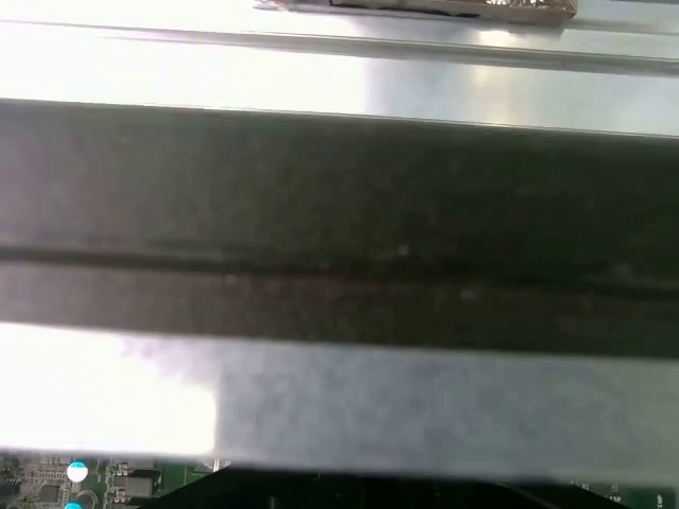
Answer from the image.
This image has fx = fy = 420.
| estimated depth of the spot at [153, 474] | 16.3 centimetres |
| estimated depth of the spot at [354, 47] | 20.8 centimetres |
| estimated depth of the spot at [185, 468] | 16.5 centimetres |
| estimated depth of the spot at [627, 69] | 20.9 centimetres |
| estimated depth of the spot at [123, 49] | 20.8 centimetres |
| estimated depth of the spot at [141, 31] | 20.5 centimetres |
